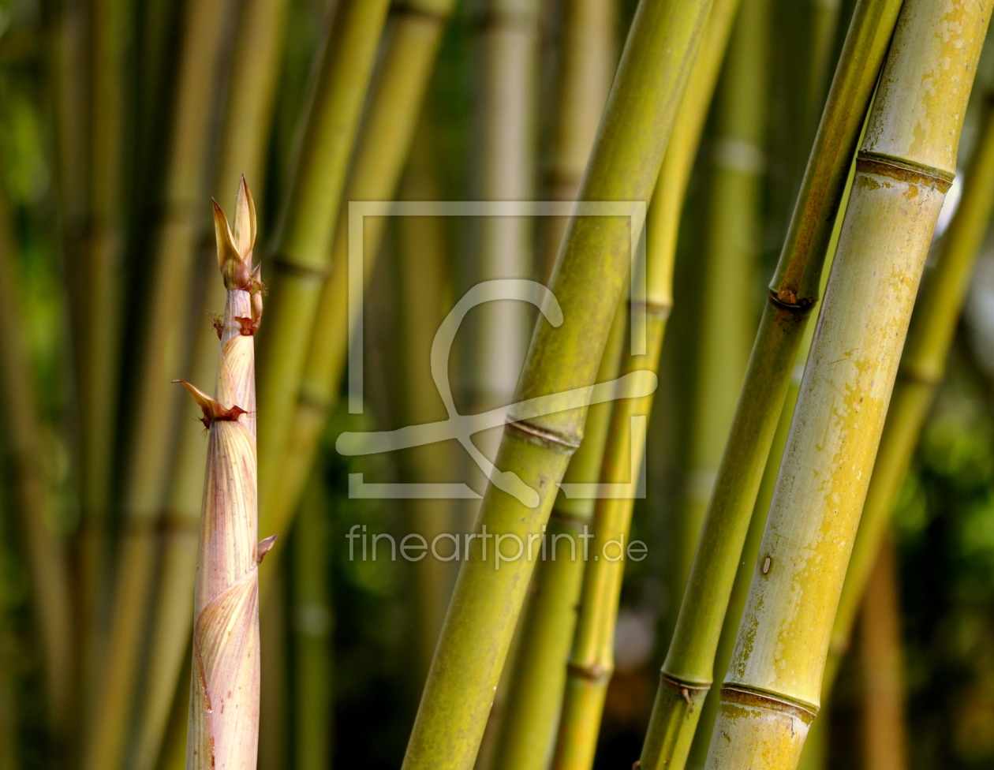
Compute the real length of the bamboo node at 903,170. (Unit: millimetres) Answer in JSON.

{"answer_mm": 41}

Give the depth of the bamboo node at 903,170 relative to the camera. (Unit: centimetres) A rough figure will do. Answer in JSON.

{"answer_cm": 61}

